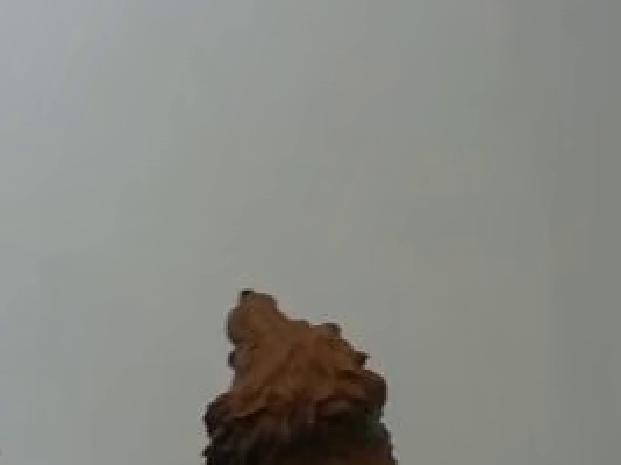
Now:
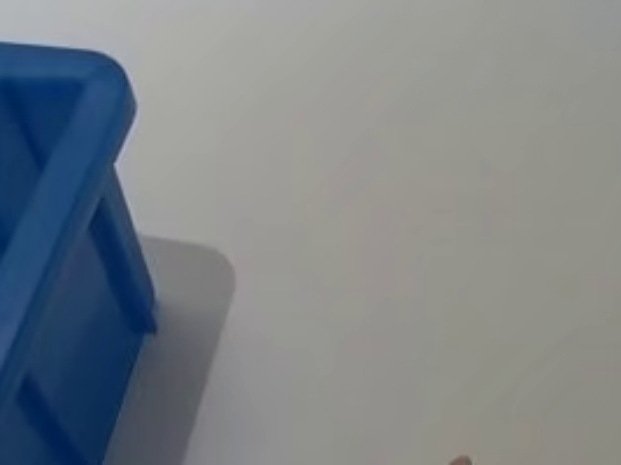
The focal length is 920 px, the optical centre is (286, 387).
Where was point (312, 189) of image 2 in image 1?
out of view
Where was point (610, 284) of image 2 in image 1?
[235, 259]
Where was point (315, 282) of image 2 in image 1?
out of view
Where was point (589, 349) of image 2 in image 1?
[214, 324]
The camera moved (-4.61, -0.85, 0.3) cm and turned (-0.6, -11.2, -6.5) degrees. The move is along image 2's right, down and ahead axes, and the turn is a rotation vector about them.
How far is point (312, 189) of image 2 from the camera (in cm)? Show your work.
In image 1: out of view, so can't triangulate
Estimated depth: about 27.0 cm
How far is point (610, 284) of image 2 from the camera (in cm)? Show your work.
In image 1: (235, 259)
Lens distortion: small
Corrected for the turn = (235, 259) rotated by (0.6, 11.2, 6.5) degrees = (431, 253)
Disparity in x = 431 - 610 = -179 px
Pixels from centre = 431 - 286 = 145 px
Depth = (focal length * move right - pixels from centre * move ahead) / disparity = (920 * (-4.61) - 145 * 0.3) / (-179) = (-4241.2 - 43.5) / (-179) = -4284.7 / (-179) = 23.9 cm
